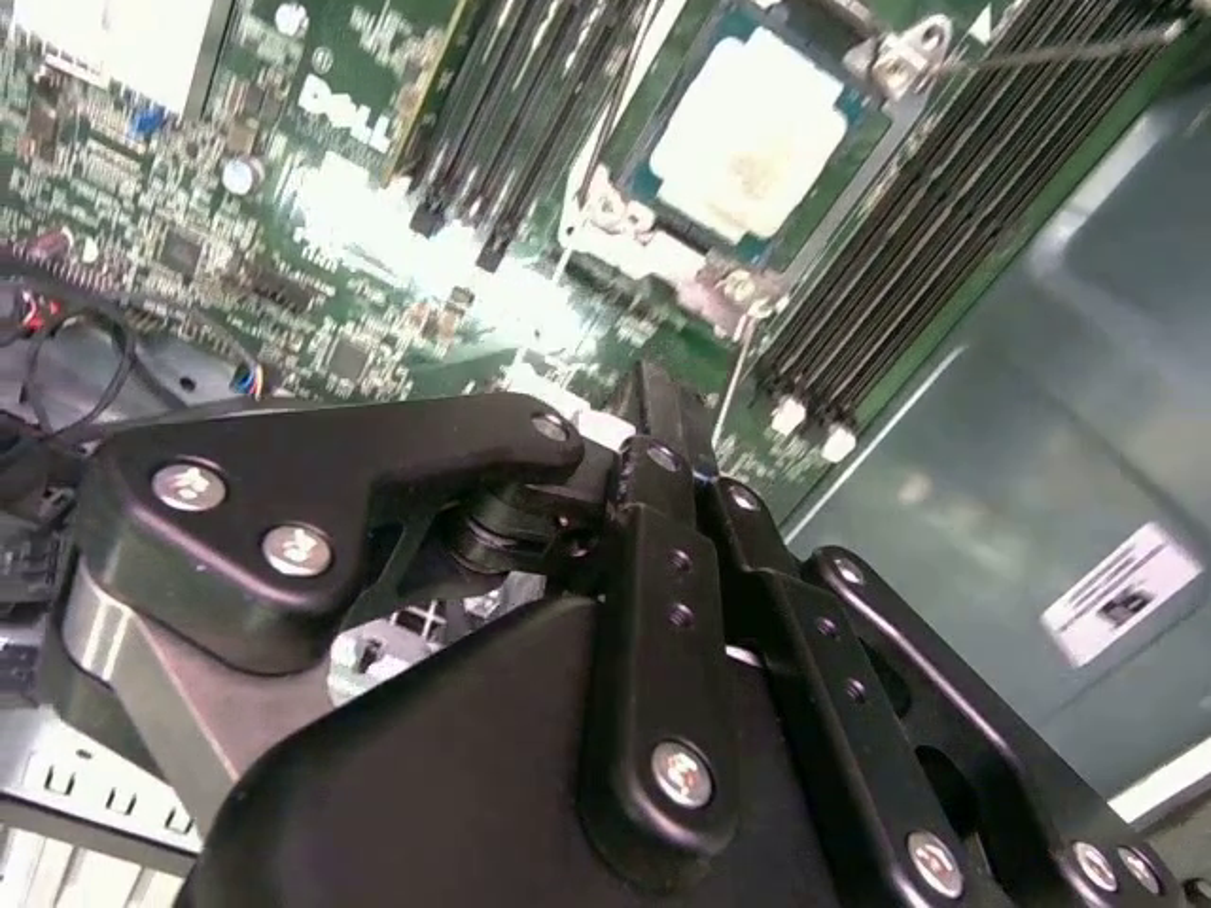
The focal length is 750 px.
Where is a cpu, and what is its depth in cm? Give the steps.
Pixel: (750, 144)
Opposite edges: (686, 97), (815, 179)
Apparent span = sqrt((815 - 686)^2 + (179 - 97)^2) = 153 px
Actual span ≈ 4.3 cm
Depth = focal length * actual span / apparent span = 750 * 4.3 / 153 = 21.1 cm
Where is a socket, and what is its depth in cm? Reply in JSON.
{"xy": [612, 203], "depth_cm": 21.9}
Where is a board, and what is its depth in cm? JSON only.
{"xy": [284, 246], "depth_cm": 23.2}
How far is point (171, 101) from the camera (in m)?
0.205
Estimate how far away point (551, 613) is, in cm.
8.3
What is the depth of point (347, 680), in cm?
20.9
